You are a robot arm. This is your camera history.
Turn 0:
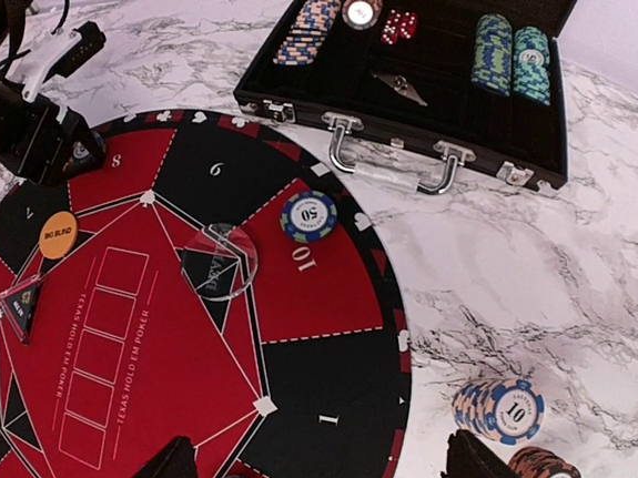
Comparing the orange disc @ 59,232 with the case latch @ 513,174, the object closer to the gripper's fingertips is the case latch.
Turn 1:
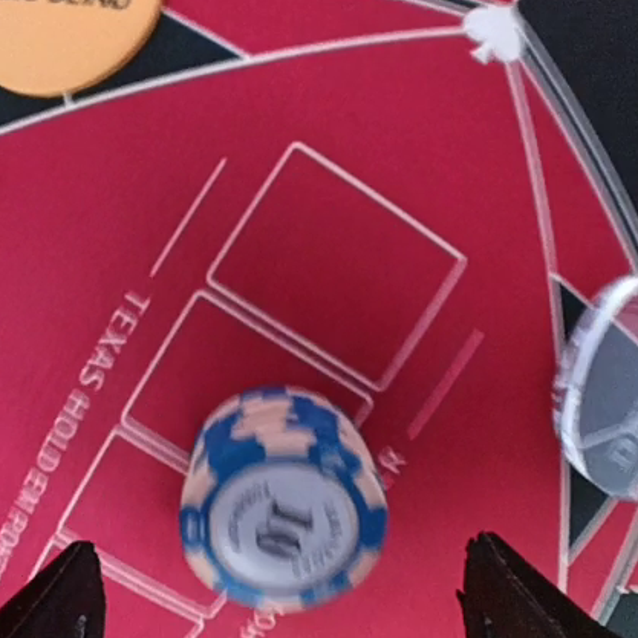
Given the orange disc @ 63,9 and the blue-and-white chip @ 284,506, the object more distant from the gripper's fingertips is the orange disc.
